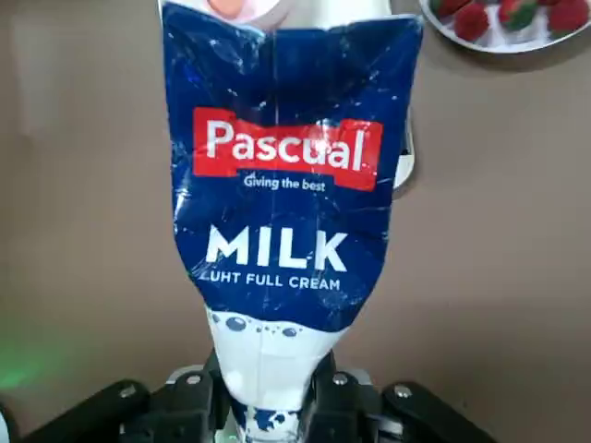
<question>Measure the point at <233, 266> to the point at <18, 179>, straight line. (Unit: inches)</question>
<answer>That's roughly 23 inches.</answer>
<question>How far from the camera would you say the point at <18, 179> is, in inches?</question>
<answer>Depth: 20 inches.</answer>
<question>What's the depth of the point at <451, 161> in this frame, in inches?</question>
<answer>I'd say 14 inches.</answer>
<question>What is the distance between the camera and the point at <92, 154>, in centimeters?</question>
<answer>Roughly 48 centimeters.</answer>
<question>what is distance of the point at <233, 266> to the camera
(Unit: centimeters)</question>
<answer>10 centimeters.</answer>
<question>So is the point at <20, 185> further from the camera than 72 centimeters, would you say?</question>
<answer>no</answer>
